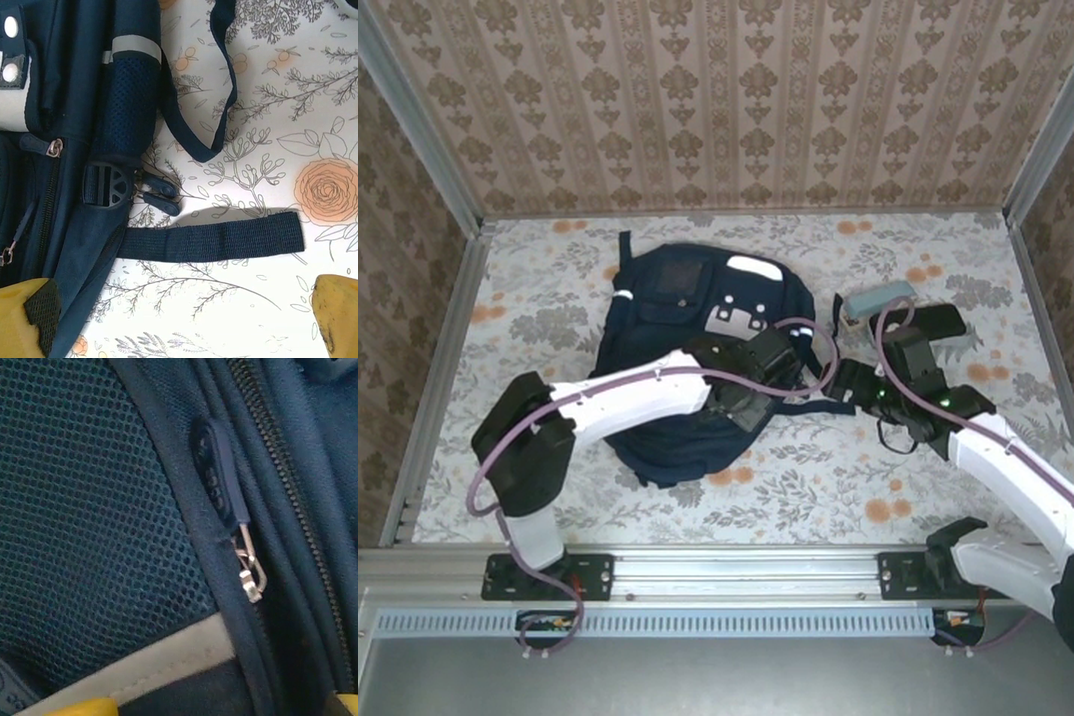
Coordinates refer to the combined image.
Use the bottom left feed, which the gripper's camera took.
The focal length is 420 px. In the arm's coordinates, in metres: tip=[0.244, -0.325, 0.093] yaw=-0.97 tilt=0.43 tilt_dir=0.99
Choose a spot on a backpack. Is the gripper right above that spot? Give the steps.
Backpack: at (30, 496)
Where the gripper would land: (224, 714)
Offset right in the picture ≈ -0.045 m
Offset up in the picture ≈ 0.050 m
Picture right, in the arm's axes = (cos(yaw), sin(yaw)) = (cos(-0.97), sin(-0.97)) = (0.565, -0.825)
Picture up, in the arm's axes = (-sin(yaw), cos(yaw)) = (0.825, 0.565)
Move = offset right * picture right + offset up * picture up = -0.045 * (0.565, -0.825) + 0.050 * (0.825, 0.565) = (0.016, 0.065) m
Target = tip + move = (0.244, -0.325) + (0.016, 0.065) = (0.260, -0.260) m
Distance to move = sqrt(0.016^2 + 0.065^2) = 0.067 m
Lined up (within 0.02 m)? 0.067 >= 0.02, so no
